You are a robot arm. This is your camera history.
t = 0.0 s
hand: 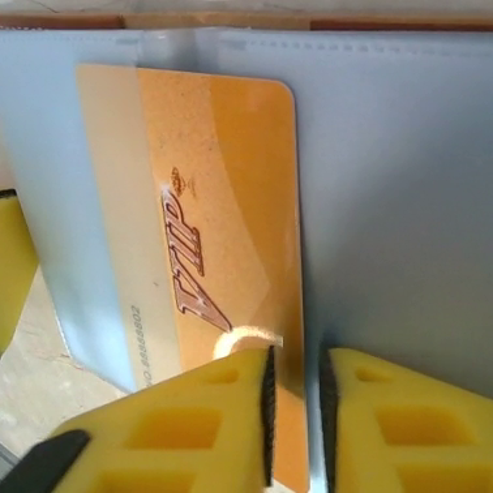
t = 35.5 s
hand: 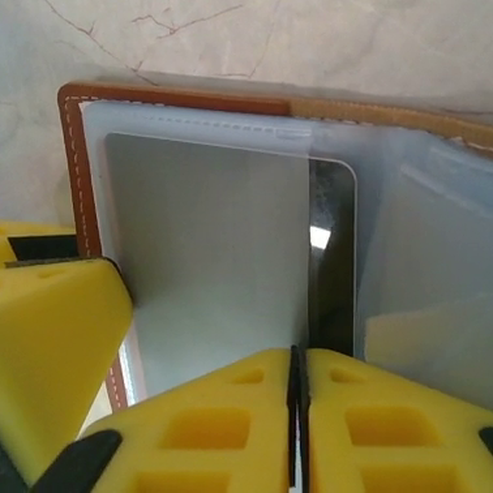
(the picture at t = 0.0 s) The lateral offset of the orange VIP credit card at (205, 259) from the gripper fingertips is 0.7 in to the left.
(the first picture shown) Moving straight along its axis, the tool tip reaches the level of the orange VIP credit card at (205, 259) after 0.6 in.
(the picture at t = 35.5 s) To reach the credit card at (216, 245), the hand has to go left.
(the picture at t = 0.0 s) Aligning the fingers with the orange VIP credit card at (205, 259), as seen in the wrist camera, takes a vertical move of 0.6 in up.
